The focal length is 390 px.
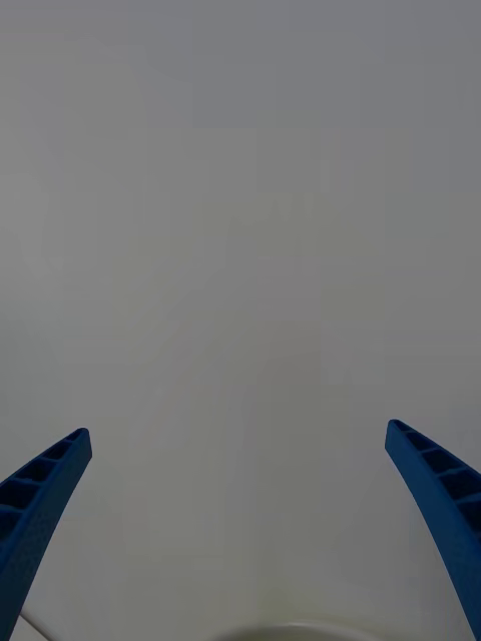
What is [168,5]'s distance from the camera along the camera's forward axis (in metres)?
0.385

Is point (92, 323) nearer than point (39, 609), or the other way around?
point (92, 323)

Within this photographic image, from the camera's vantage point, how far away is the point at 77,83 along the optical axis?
0.426m

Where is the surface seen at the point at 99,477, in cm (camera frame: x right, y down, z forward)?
(-14.5, 16.3, 40.7)

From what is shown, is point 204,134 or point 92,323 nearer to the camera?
point 204,134

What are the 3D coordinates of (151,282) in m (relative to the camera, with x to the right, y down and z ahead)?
(-0.085, -0.037, 0.383)

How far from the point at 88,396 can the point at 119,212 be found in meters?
0.194

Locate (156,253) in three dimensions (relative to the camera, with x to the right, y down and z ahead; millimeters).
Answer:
(-80, -66, 381)

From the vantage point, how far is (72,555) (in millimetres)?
438

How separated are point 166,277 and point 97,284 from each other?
0.085 m

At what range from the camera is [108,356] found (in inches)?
15.82

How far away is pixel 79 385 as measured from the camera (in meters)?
0.419

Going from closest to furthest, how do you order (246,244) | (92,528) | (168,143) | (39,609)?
(246,244) < (168,143) < (92,528) < (39,609)

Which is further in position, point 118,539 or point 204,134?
point 118,539

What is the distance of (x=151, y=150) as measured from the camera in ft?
1.277

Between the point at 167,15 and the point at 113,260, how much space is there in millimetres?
249

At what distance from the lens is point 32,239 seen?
45.0cm

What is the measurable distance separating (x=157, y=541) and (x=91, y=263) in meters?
0.287

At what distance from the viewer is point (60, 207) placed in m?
0.433

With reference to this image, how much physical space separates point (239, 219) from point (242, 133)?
0.080 metres

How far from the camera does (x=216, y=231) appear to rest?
14.12 inches

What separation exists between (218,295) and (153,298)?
0.229 feet

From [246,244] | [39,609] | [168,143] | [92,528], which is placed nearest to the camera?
[246,244]
